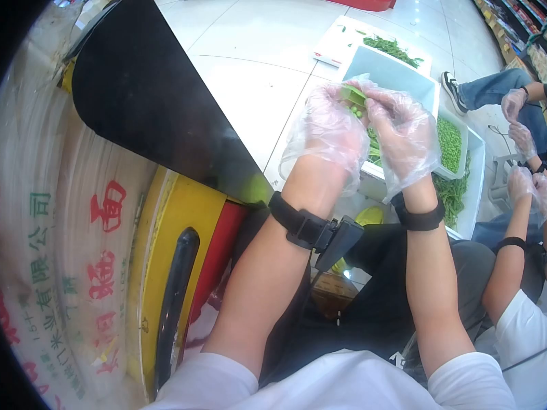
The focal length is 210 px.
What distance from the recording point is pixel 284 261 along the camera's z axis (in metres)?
0.216

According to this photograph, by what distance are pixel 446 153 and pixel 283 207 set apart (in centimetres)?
78.4

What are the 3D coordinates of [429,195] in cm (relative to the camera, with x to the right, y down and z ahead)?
(17.7, -1.1, 19.2)

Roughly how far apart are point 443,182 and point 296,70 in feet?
2.710

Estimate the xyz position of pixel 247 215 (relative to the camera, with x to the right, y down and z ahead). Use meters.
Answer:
(-0.038, 0.016, 0.310)

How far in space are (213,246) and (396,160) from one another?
0.237 m

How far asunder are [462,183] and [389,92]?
0.804 m

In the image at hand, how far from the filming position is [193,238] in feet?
0.550

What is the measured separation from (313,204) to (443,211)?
6.58 inches

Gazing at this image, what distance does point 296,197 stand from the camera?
210 millimetres

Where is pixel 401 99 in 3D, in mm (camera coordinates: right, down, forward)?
(136, -118, 176)

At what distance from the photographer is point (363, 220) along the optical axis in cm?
70.2

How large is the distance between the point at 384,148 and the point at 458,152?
0.747 m

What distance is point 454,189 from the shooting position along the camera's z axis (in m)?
0.620

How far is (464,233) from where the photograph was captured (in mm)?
570

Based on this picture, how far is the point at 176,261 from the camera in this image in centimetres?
15.6

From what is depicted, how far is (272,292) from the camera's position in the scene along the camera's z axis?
8.73 inches

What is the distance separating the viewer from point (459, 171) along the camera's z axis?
563mm
